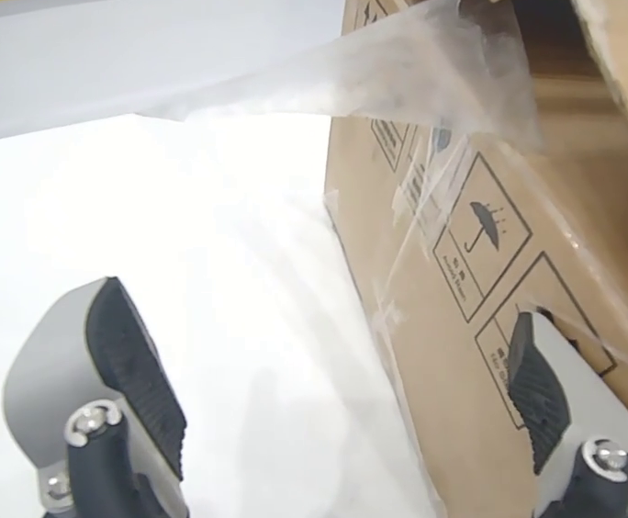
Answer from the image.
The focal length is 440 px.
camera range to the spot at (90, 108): 1.362 metres.
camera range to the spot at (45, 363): 0.086 metres.
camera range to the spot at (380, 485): 0.208 metres.
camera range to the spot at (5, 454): 0.207 metres.
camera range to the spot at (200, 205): 0.312 metres.
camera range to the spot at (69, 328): 0.091 metres.
